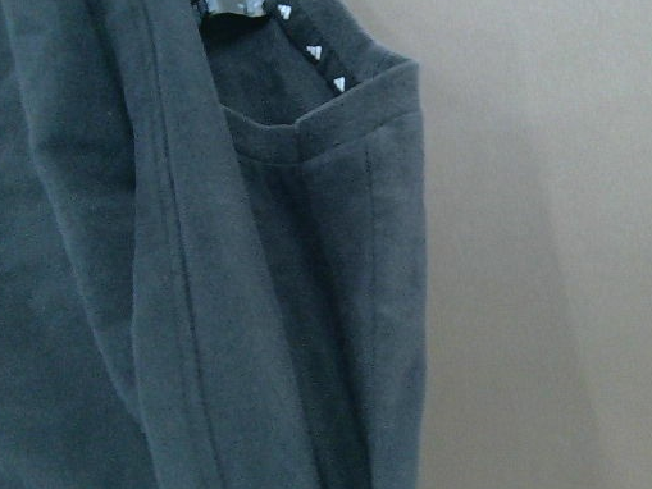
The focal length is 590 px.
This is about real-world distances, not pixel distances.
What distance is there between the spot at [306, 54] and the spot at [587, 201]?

11.1 cm.

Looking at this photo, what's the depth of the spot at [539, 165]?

20.1 cm.

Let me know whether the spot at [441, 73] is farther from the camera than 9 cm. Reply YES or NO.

YES.

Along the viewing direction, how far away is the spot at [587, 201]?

19.6 cm.

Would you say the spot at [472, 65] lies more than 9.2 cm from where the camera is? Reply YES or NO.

YES.

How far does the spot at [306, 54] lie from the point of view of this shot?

21.7 cm.

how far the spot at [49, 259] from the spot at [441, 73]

15.5 cm.

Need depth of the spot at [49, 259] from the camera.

21.4 cm.

